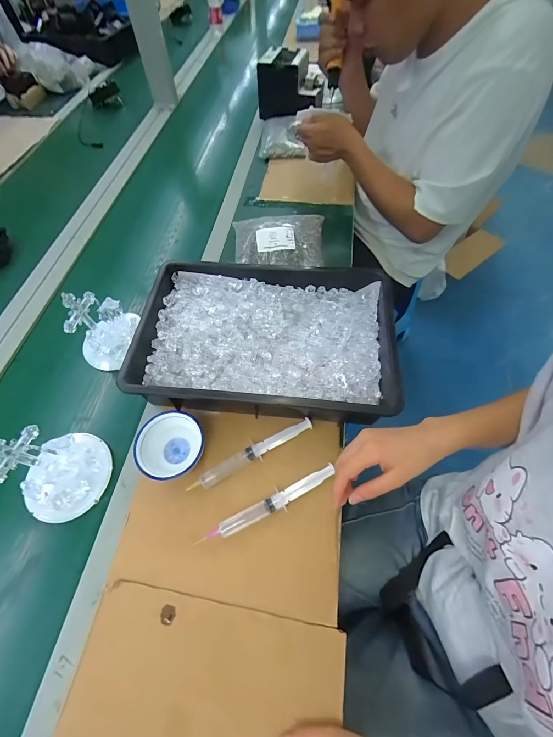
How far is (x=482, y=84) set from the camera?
0.500 meters

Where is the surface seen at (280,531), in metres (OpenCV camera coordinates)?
(0.005, 0.228, 0.434)

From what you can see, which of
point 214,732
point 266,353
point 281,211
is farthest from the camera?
point 281,211

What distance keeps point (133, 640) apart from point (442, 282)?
1486 mm

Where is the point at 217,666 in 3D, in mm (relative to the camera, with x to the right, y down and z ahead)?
(-71, 355, 368)

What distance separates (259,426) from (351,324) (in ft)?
0.779

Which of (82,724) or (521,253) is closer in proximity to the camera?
(82,724)

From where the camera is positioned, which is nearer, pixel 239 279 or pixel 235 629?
pixel 235 629

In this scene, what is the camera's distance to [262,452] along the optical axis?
473mm

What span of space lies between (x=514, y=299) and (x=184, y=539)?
5.706 feet

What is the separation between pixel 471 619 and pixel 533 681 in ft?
0.517

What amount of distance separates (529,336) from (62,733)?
73.79 inches

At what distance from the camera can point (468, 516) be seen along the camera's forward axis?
1.116 ft

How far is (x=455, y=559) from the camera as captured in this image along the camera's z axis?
43.2 cm

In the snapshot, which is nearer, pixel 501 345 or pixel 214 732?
pixel 214 732

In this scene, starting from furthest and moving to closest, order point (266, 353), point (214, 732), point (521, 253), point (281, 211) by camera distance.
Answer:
1. point (521, 253)
2. point (281, 211)
3. point (266, 353)
4. point (214, 732)

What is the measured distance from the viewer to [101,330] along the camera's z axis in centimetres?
59.0

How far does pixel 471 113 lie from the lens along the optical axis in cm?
51.7

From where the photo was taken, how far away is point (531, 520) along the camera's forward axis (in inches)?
9.87

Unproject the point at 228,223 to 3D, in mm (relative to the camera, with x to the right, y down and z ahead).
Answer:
(-187, -563, 1184)

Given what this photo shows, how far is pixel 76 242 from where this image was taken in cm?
85.3

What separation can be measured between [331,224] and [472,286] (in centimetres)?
101.8

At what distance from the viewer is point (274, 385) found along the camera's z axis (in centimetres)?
52.2
